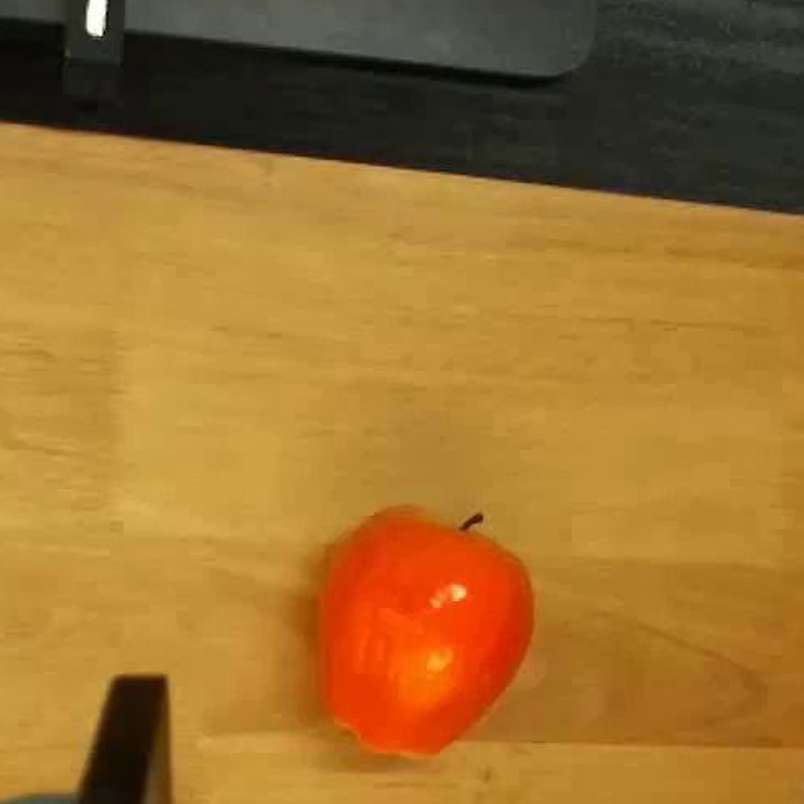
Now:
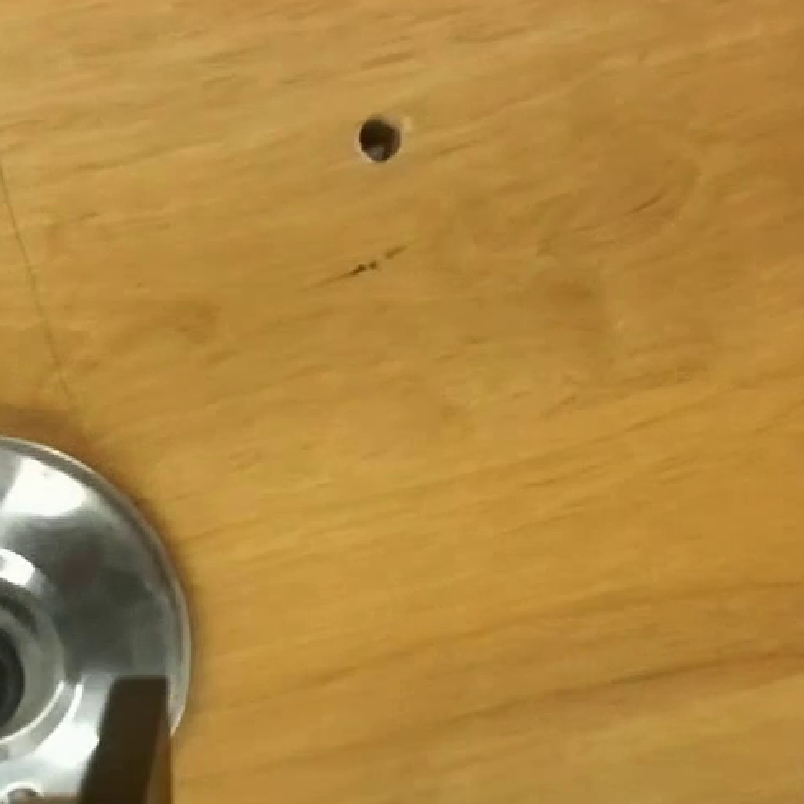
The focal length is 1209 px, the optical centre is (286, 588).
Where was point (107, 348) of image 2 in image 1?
out of view
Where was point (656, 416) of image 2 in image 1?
out of view
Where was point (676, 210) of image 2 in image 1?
[35, 634]
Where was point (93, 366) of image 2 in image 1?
out of view
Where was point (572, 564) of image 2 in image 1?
out of view
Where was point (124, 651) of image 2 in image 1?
out of view
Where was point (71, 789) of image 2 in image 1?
out of view
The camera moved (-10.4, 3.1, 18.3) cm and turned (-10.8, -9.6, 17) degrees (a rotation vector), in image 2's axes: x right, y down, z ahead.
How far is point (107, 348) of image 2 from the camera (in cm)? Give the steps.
In image 1: out of view, so can't triangulate
Depth ≈ 25.6 cm
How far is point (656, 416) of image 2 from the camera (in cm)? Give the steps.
In image 1: out of view, so can't triangulate
Depth ≈ 26.9 cm
